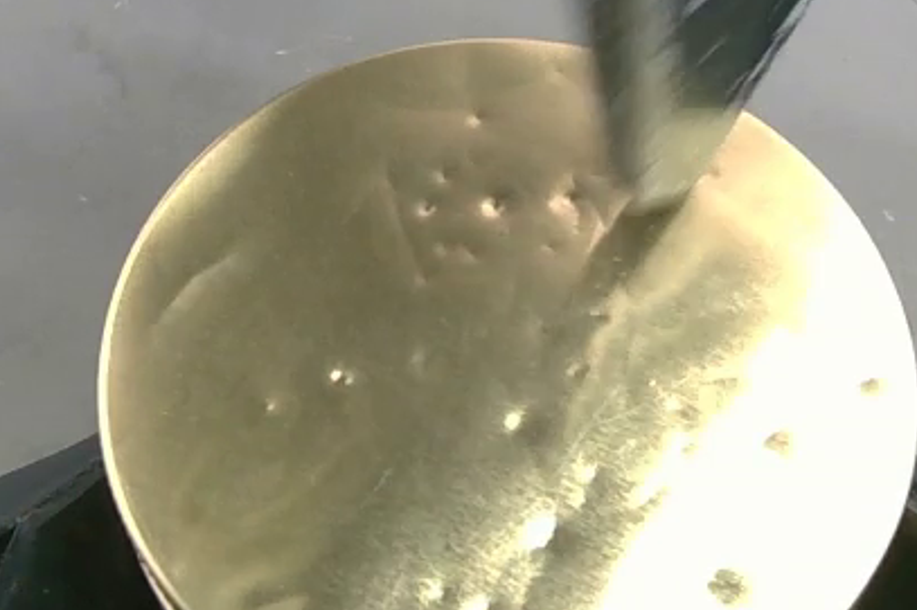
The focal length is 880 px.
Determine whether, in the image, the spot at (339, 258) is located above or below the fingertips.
Above.
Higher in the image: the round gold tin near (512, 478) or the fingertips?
The fingertips.
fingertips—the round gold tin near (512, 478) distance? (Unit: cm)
About 7.0 centimetres.
